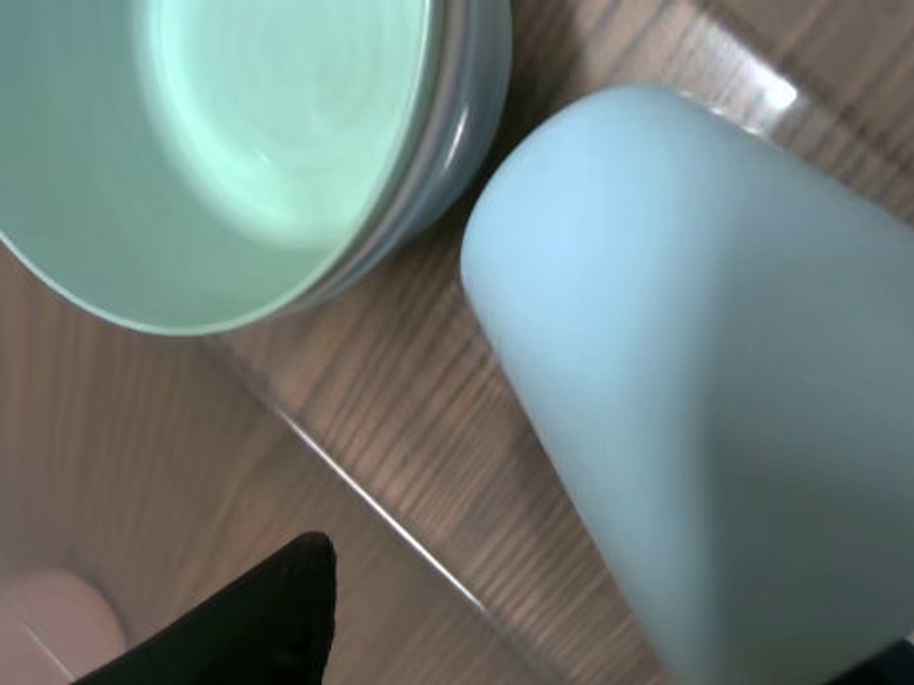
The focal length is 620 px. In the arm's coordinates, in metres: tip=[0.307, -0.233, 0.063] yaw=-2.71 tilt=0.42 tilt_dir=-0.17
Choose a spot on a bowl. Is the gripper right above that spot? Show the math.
Bowl: at (206, 149)
Going straight down, the gripper lands at: (630, 420)
Gap right in the image ≈ -0.110 m
Gap up in the image ≈ 0.067 m
Image right, in the arm's axes = (cos(yaw), sin(yaw)) = (cos(-2.71), sin(-2.71)) = (-0.908, -0.418)
Image up, in the arm's axes = (-sin(yaw), cos(yaw)) = (0.418, -0.908)
Move = gap right · image right + gap up · image up = -0.110 · (-0.908, -0.418) + 0.067 · (0.418, -0.908) = (0.128, -0.015) m
New position = tip + move = (0.307, -0.233) + (0.128, -0.015) = (0.435, -0.248) m
Length of the move = √(0.128² + (-0.015)²) = 0.129 m
Lined up (within 0.02 m)? 0.129 ≥ 0.02, so no
